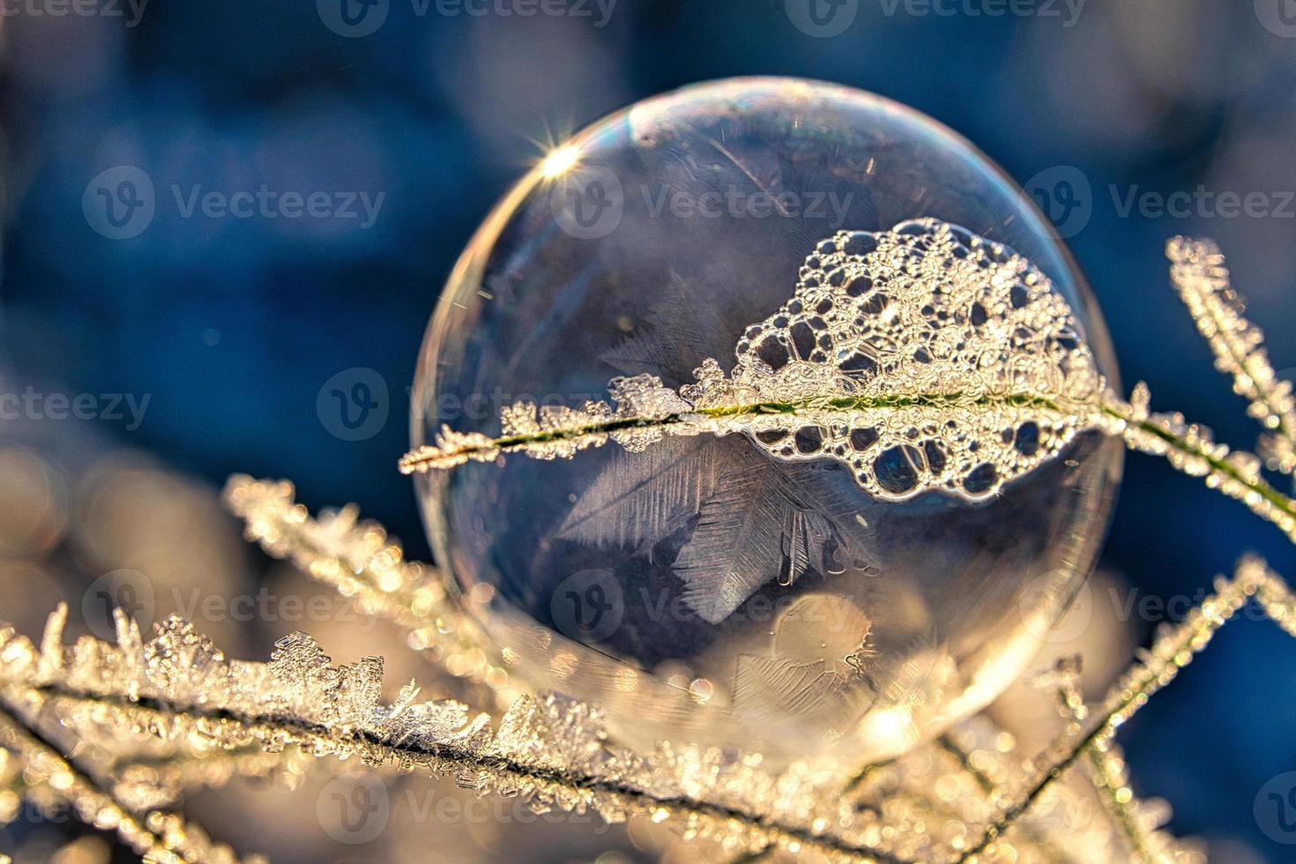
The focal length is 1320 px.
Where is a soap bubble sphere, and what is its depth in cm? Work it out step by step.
Location: (725, 515)
Endpoints: (600, 126), (875, 758)
Size in pixels = sqrt((875 - 600)^2 + (758 - 126)^2) = 689 px
Actual size ≈ 3.9 cm
Distance = focal length * actual size / size in pixels = 1320 * 3.9 / 689 = 7.5 cm
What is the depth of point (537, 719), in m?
0.07
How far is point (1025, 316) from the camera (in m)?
0.07
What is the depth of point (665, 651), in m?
0.07
